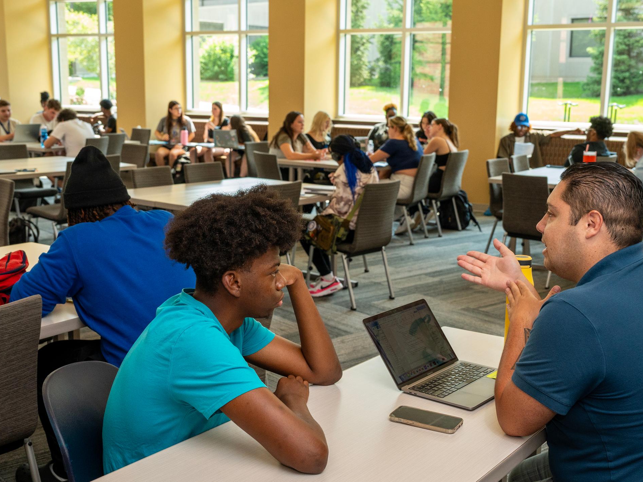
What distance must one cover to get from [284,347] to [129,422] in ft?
1.66

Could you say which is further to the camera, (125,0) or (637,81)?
(125,0)

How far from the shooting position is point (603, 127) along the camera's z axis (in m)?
6.40

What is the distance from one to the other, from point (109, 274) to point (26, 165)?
4.73 meters

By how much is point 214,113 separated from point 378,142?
3.15m

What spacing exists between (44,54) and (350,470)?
51.7 feet

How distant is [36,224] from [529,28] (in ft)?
22.3

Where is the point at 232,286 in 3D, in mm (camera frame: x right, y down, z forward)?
(-192, 98, 1458)

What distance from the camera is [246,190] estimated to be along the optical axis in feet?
5.30

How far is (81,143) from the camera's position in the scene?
7820 mm

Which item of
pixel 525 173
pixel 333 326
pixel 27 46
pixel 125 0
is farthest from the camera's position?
pixel 27 46

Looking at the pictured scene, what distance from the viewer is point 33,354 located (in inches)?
79.2

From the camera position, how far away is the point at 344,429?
58.2 inches

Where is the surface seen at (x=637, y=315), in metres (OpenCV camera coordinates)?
(0.64, 0.15, 1.36)

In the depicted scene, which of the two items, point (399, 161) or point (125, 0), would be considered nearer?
point (399, 161)

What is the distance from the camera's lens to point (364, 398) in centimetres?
165

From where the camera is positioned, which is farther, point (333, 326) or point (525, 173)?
point (525, 173)

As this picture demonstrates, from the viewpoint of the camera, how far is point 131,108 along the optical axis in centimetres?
1295

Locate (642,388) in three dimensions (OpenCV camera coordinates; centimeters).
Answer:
(64, 30, 135)

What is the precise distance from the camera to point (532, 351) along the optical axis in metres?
1.38

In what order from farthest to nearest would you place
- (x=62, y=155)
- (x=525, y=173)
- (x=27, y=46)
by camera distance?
(x=27, y=46)
(x=62, y=155)
(x=525, y=173)

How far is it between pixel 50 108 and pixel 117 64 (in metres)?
3.30

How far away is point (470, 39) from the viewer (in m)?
9.02
